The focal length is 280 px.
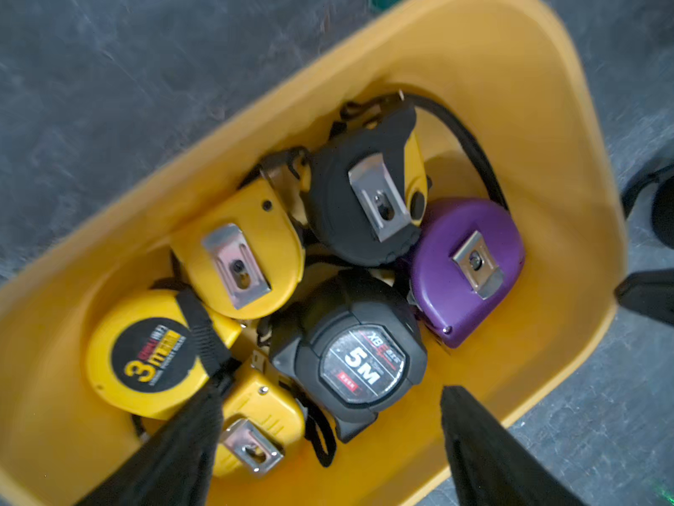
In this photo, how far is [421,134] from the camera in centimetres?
16.2

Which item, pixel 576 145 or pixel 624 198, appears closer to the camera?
pixel 576 145

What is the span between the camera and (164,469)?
6.8cm

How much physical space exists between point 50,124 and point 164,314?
0.314 ft

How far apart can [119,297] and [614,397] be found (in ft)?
1.226

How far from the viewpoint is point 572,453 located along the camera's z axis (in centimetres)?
25.6

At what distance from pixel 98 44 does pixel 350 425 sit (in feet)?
0.686

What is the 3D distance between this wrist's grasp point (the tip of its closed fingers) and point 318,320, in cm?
4.2

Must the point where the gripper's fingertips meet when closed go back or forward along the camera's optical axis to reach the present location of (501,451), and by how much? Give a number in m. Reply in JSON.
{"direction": "back", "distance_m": 0.028}

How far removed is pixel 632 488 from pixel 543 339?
27.0 centimetres

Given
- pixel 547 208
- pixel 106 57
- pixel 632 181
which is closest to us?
pixel 106 57

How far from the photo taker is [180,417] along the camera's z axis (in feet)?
0.252

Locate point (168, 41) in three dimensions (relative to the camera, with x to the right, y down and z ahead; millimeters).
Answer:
(-78, -91, 125)

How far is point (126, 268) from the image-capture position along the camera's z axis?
132 millimetres

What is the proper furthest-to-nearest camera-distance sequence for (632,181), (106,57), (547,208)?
1. (632,181)
2. (547,208)
3. (106,57)

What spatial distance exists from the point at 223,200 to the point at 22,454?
0.362 feet

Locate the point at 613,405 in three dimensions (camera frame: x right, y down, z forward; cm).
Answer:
(23.6, 12.2, 25.6)

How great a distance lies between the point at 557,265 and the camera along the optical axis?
0.530 feet

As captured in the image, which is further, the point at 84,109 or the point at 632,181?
the point at 632,181

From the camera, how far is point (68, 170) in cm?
12.5

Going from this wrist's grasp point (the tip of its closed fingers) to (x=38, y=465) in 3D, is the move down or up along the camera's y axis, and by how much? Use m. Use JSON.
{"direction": "down", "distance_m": 0.021}

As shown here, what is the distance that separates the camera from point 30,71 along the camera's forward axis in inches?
4.51

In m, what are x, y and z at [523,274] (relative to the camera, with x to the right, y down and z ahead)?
(0.111, 0.012, 0.175)

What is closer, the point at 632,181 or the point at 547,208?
the point at 547,208

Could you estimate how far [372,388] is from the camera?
0.143 metres

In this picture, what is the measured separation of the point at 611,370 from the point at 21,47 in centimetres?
42.2

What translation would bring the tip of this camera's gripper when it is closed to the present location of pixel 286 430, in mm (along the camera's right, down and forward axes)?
(-23, 40, 56)
